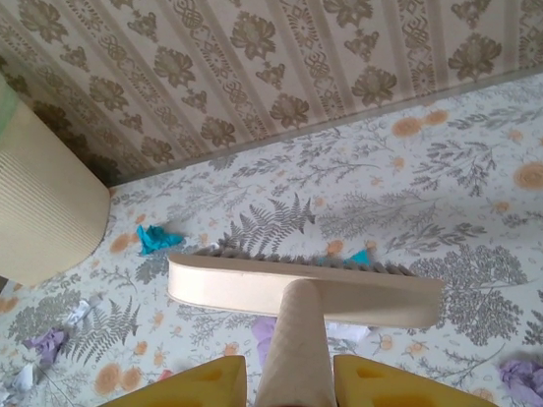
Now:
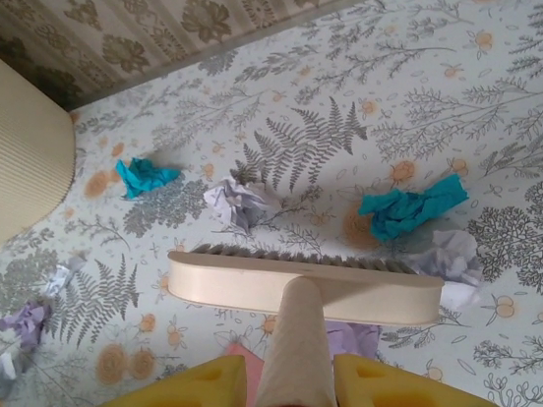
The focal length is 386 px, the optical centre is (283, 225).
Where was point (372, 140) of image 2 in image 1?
[318, 224]
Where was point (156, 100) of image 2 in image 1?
[175, 185]
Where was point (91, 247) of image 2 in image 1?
[108, 289]
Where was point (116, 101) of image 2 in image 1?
[145, 183]
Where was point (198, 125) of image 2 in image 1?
[201, 205]
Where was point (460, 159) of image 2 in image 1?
[372, 241]
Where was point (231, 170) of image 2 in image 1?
[219, 239]
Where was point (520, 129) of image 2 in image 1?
[412, 223]
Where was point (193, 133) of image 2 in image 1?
[197, 210]
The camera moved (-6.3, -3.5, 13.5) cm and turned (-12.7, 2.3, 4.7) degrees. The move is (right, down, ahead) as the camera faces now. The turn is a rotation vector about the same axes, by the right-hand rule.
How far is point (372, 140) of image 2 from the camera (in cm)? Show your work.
In image 1: (318, 224)
Lens distortion: small
With the camera's turn undone = (318, 224) rotated by (12.7, -2.3, -4.7) degrees = (299, 135)
Shift in x = 299 − 372 = -73 px
Pixels from centre = 299 − 283 = 16 px
Depth = (focal length × move right − pixels from centre × move ahead) / shift = (386 × (-6.3) − 16 × 13.5) / (-73) = (-2431.8 − 216) / (-73) = -2647.8 / (-73) = 36.3 cm
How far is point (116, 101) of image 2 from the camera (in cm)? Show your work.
In image 1: (145, 183)
Lens distortion: small
With the camera's turn undone = (145, 183) rotated by (12.7, -2.3, -4.7) degrees = (113, 105)
Shift in y = 105 − 101 = 4 px, too small to triangulate
Depth ≈ 55.7 cm
